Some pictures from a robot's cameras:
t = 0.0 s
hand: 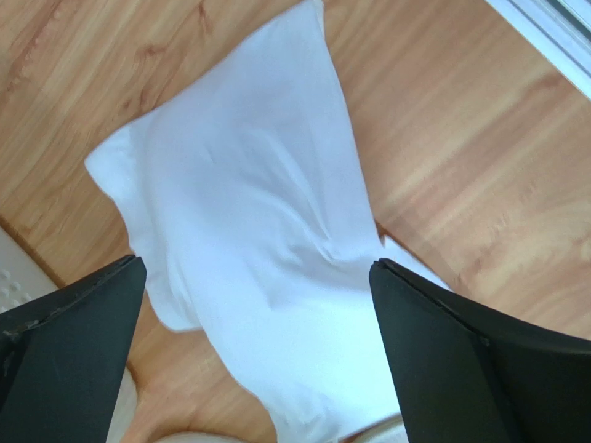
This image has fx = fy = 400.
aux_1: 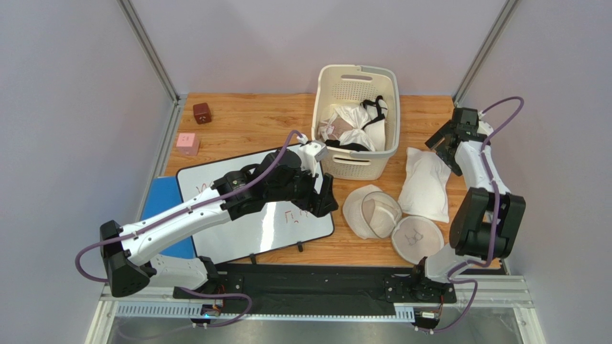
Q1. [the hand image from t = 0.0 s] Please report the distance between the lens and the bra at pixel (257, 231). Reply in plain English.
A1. From the look of it, the bra at pixel (257, 231) is 24.7 centimeters from the camera.

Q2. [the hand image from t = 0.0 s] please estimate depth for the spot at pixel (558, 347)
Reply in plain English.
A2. Relative to the camera, the spot at pixel (558, 347) sits at a depth of 6.9 centimeters.

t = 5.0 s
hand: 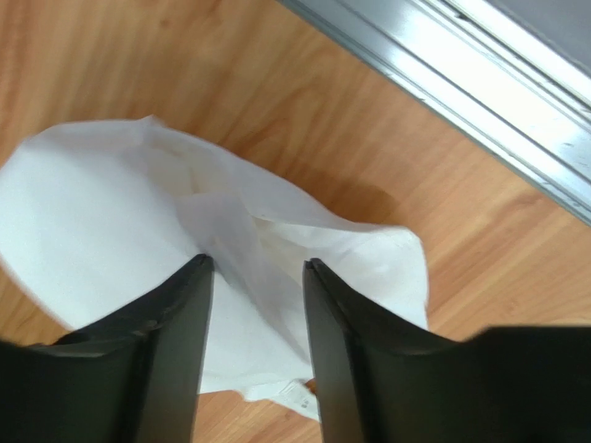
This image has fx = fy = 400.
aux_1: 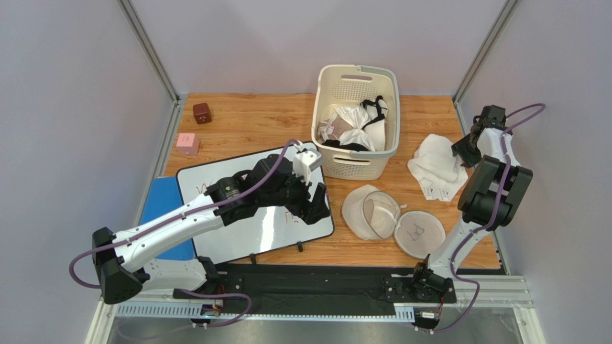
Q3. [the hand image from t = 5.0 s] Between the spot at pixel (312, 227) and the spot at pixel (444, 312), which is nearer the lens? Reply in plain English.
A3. Checking the spot at pixel (444, 312) against the spot at pixel (312, 227), the one with less depth is the spot at pixel (312, 227).

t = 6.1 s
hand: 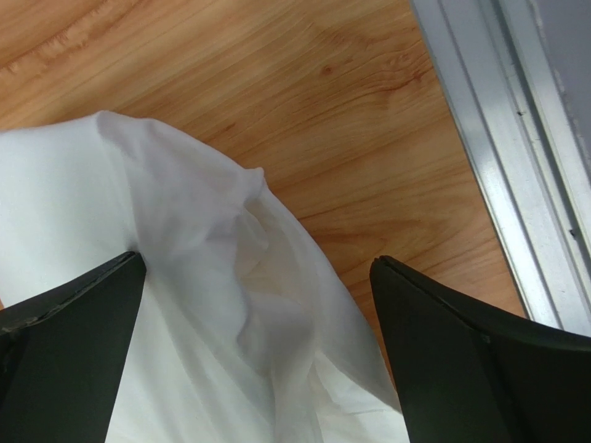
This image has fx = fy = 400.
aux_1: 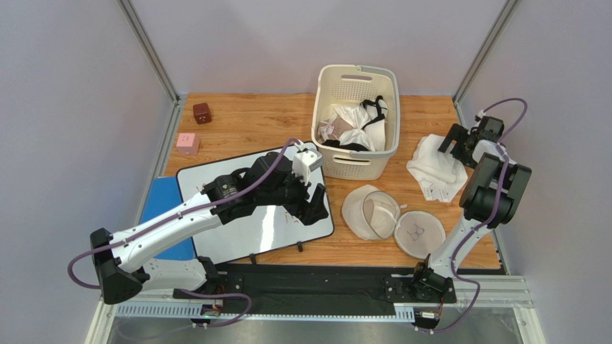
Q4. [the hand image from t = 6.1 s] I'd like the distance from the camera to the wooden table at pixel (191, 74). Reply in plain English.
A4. The camera is separated from the wooden table at pixel (191, 74) by 16.1 centimeters.

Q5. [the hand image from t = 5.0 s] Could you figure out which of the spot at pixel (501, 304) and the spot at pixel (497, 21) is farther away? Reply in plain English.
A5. Comparing how far the spot at pixel (501, 304) and the spot at pixel (497, 21) are from the camera, the farther is the spot at pixel (501, 304).

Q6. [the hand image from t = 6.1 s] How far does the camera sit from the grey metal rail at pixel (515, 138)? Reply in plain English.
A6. The distance between the camera and the grey metal rail at pixel (515, 138) comes out to 15.1 centimeters.

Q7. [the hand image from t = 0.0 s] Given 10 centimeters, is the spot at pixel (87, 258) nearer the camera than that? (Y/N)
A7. N

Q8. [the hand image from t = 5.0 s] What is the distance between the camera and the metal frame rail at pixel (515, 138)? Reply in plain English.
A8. The metal frame rail at pixel (515, 138) appears at a camera distance of 18.2 centimeters.

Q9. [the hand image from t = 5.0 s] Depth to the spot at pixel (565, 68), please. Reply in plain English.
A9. The spot at pixel (565, 68) lies at roughly 17.0 centimeters from the camera.

